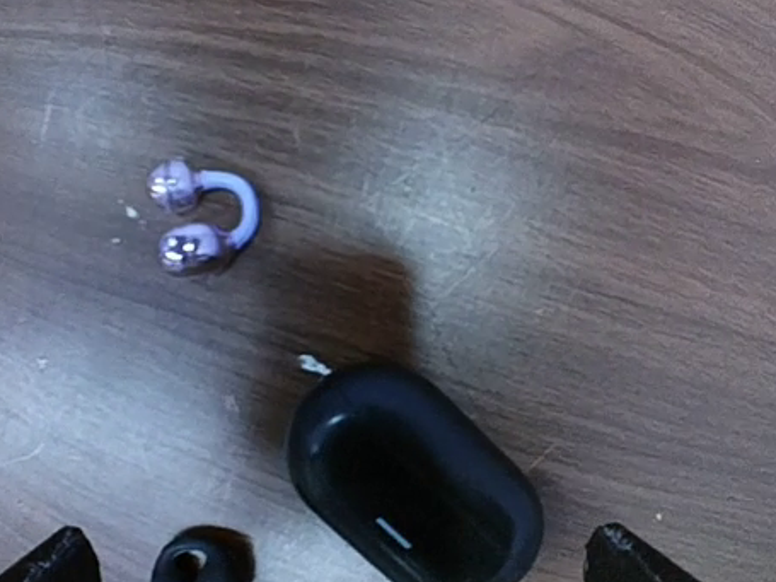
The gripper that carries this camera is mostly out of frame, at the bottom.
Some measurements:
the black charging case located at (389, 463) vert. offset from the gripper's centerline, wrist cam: 0.3 centimetres up
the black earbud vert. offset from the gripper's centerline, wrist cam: 3.7 centimetres down
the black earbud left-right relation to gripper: left
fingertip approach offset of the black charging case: 2.6 centimetres
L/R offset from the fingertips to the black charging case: 1.0 centimetres to the right
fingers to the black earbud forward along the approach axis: 2.6 centimetres
